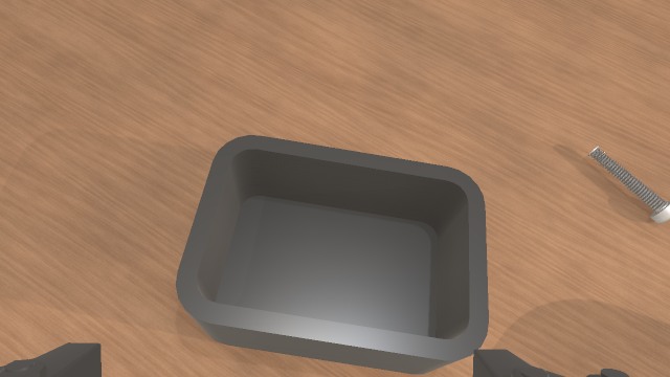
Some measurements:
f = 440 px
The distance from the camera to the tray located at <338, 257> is 22.0 centimeters.
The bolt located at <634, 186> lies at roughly 24.9 centimeters from the camera.
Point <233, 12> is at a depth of 29.8 centimeters.
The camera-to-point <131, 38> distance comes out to 27.9 centimeters.
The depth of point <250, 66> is 27.7 centimeters.
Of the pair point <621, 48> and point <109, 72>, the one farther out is point <621, 48>.
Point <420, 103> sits 27.5 centimeters from the camera.
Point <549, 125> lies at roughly 27.6 centimeters from the camera.
